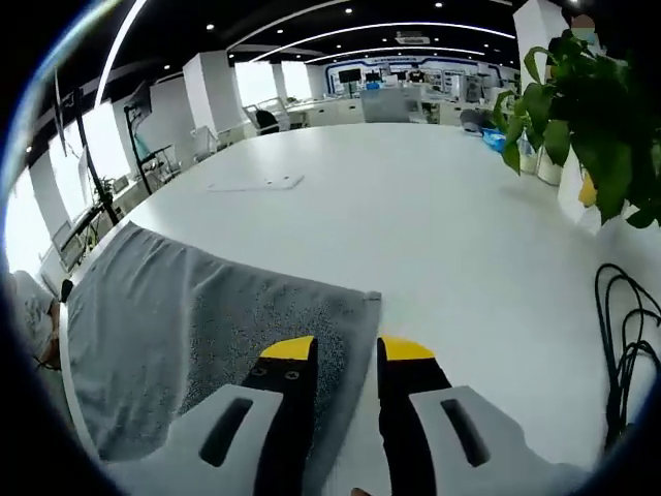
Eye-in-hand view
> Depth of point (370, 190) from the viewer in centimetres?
30.6
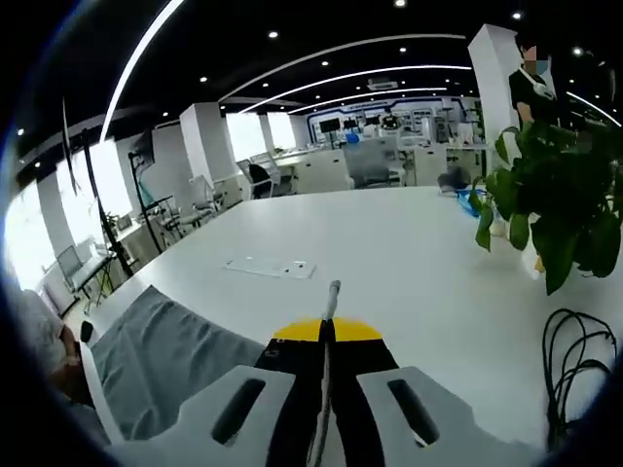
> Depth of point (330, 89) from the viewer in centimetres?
512.9
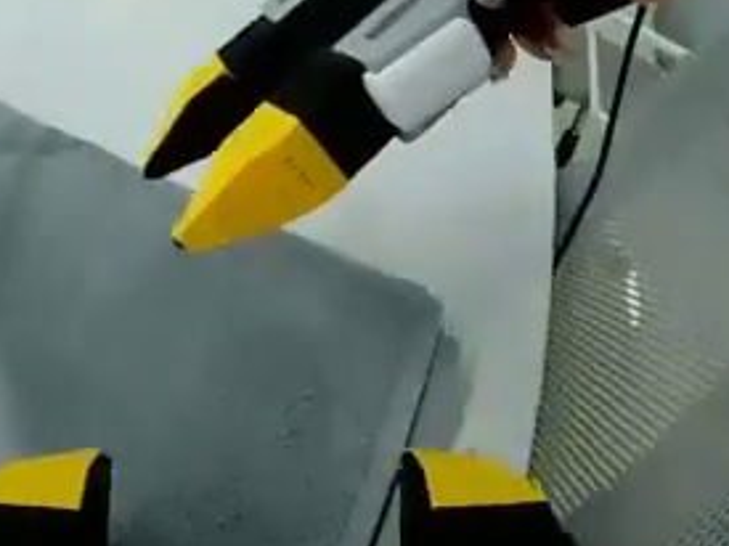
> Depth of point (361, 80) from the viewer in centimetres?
13.9
